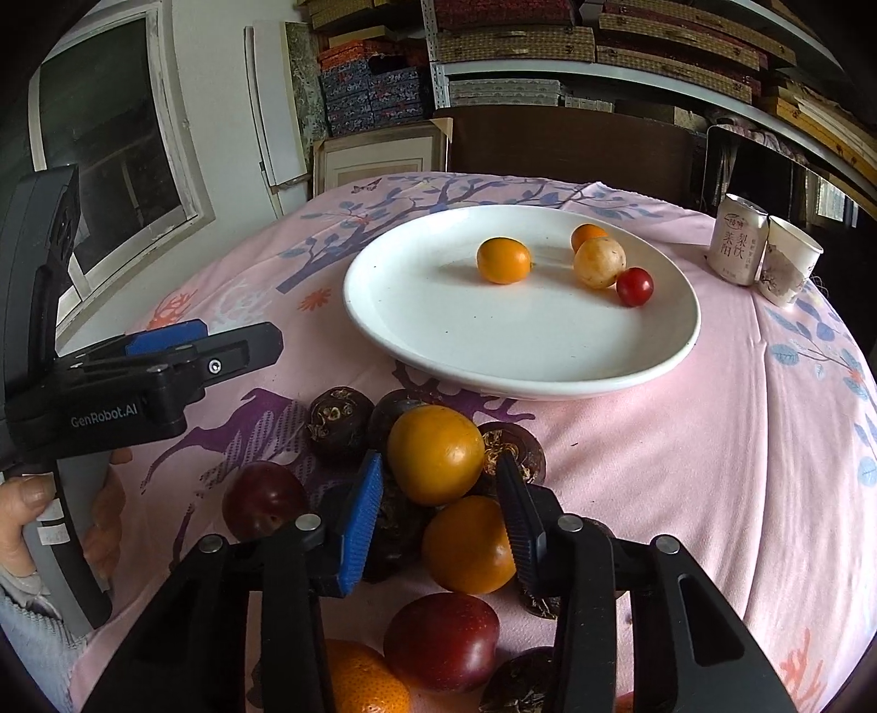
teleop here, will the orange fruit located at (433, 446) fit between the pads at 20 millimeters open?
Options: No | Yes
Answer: No
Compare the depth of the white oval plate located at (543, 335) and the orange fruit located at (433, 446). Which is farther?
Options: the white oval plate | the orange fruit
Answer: the white oval plate
